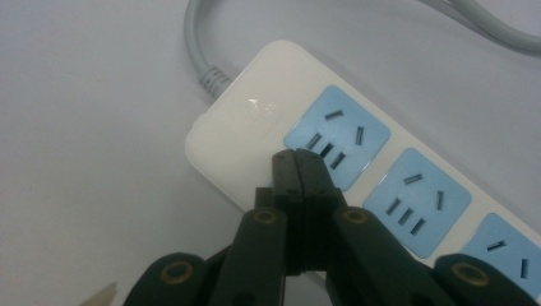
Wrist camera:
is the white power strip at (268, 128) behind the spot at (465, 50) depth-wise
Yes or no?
No
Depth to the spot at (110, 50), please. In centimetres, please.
About 15.4 centimetres
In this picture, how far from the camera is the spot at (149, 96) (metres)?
About 0.151 metres
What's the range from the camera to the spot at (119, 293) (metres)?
About 0.141 metres
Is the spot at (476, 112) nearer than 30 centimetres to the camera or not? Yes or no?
Yes
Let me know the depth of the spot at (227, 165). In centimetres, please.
About 11.7 centimetres
